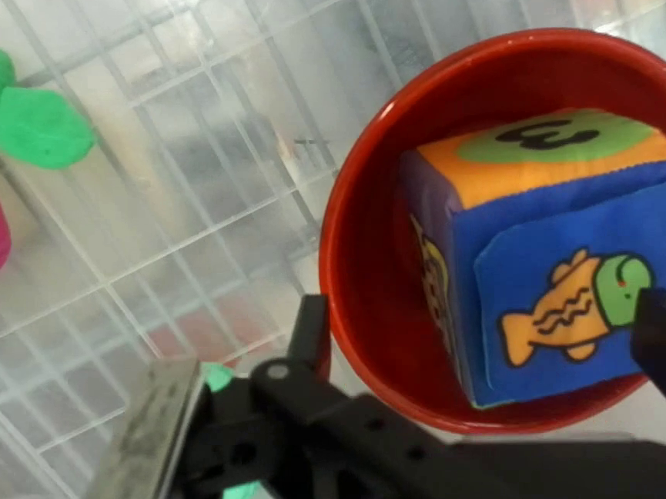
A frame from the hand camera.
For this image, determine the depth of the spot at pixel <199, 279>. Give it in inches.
That's 10.4in.
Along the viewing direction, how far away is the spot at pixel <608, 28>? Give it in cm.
Close to 23.2cm.
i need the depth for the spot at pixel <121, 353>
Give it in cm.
Close to 27.6cm.
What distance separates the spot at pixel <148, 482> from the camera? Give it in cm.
Approximately 8.7cm.
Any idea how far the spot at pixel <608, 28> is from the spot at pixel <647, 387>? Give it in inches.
Straight line: 7.3in.
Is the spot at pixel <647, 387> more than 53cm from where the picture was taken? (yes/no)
no
